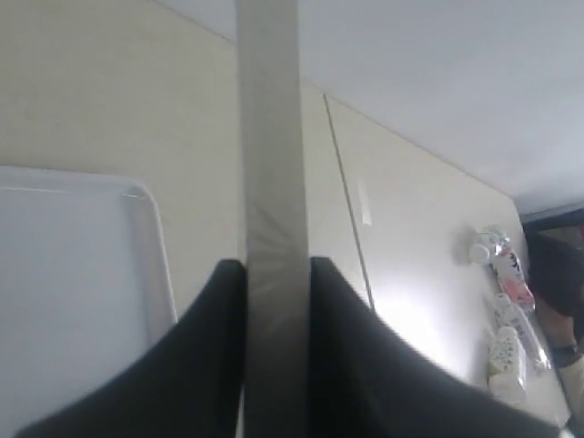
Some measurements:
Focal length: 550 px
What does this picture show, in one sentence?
It shows a tilted close-up view of a pale tabletop with a white tray-like object on the left, a blurred upright bar in front, and a cluster of small containers at the far right.
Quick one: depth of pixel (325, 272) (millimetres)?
108
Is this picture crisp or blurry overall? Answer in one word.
Blurry
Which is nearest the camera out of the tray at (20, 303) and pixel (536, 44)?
tray at (20, 303)
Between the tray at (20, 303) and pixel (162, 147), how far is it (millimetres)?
199
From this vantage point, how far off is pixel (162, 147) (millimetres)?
503
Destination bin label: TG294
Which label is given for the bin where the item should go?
The item should go in the bin labelled TG294.
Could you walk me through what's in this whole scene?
A blurred, pale vertical bar runs down the middle of the view, with dark, out-of-focus shapes at the bottom. Behind it is a light-coloured surface with a white tray-like object on the left and a thin dark seam to the right. At the far right, several small bottle- or container-like items are clustered near a dark shape.
